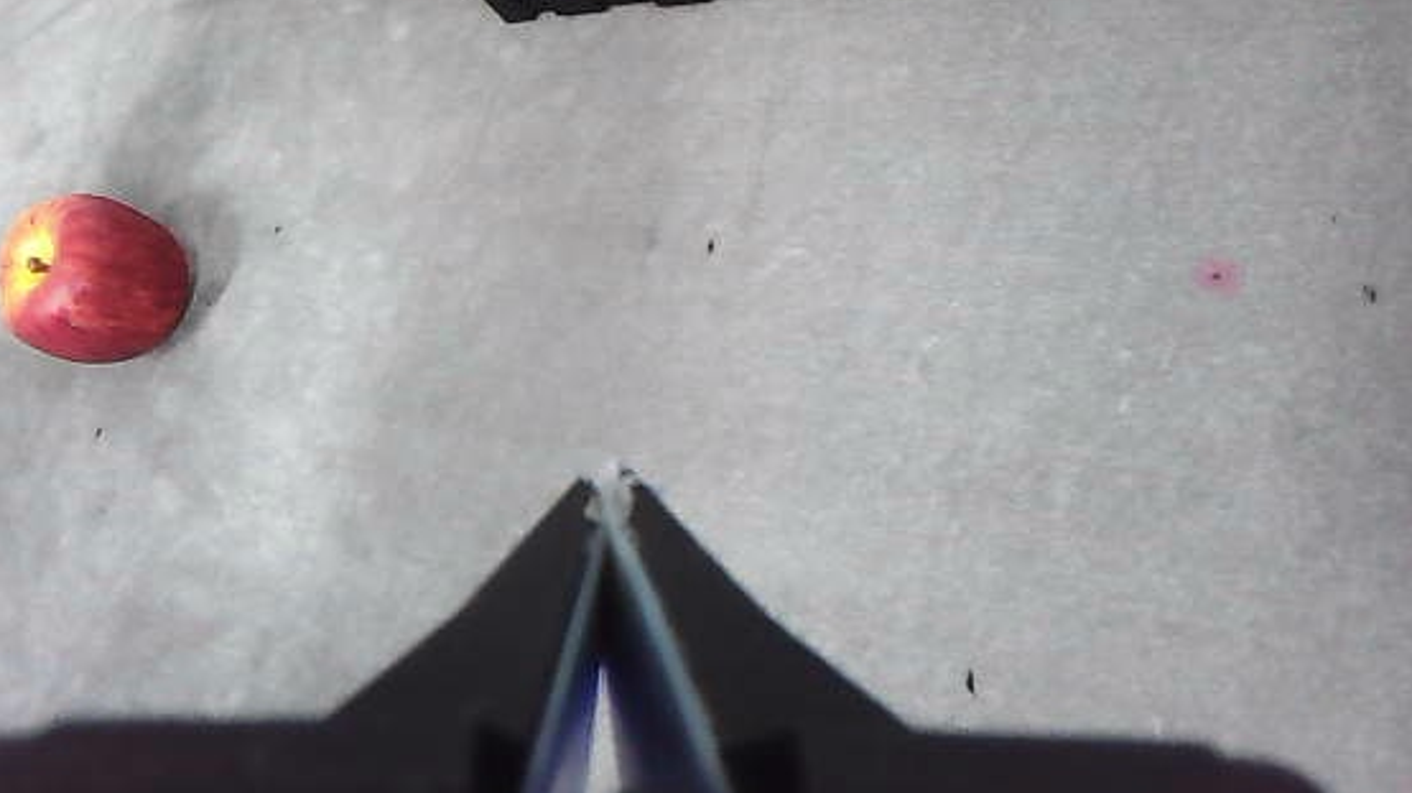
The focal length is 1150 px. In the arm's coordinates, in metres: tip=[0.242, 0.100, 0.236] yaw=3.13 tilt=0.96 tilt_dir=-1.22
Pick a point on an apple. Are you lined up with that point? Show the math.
Apple: pixel (95, 284)
Going straight down, the gripper lands at: (989, 741)
Offset right in the picture ≈ -0.323 m
Offset up in the picture ≈ 0.185 m
Picture right, in the arm's axes = (cos(yaw), sin(yaw)) = (cos(3.13), sin(3.13)) = (-1.000, 0.012)
Picture up, in the arm's axes = (-sin(yaw), cos(yaw)) = (-0.012, -1.000)
Move = offset right × picture right + offset up × picture up = -0.323 × (-1.000, 0.012) + 0.185 × (-0.012, -1.000) = (0.321, -0.189) m
Target = tip + move = (0.242, 0.100) + (0.321, -0.189) = (0.563, -0.089) m
Distance to move = √(0.321² + (-0.189)²) = 0.373 m
Lined up (within 0.02 m)? 0.373 ≥ 0.02, so no
